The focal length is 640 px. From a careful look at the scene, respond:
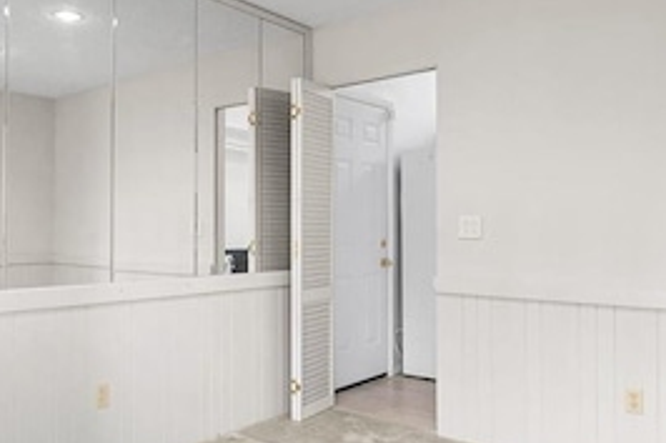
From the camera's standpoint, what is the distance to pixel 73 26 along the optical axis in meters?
2.90

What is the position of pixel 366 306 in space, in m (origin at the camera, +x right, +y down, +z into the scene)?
(0.24, 0.66, 4.90)

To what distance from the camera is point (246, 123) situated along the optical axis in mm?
3737

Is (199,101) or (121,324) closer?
(121,324)

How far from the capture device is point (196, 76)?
3.51m

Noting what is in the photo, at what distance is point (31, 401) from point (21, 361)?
176mm

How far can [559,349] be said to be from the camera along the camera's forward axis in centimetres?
323

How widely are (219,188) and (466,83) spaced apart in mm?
1462

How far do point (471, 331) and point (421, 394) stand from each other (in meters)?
1.19

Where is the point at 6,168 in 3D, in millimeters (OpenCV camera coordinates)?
(-1356, -214, 2557)

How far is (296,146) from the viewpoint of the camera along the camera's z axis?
12.1ft

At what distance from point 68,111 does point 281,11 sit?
1.55 metres

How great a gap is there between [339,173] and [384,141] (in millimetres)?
707

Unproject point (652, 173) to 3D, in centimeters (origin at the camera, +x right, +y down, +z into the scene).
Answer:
(141, -20, 302)

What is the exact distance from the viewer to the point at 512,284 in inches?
133

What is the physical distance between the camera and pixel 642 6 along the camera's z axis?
3.06 meters

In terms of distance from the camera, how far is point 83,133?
2.86m

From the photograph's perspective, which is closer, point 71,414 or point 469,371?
point 71,414

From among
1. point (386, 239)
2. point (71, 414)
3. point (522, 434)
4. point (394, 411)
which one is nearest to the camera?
point (71, 414)

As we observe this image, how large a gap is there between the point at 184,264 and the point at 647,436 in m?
2.36

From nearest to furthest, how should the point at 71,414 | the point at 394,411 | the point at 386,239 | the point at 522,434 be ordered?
the point at 71,414, the point at 522,434, the point at 394,411, the point at 386,239

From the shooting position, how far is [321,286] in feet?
12.9

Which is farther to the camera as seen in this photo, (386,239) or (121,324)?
(386,239)
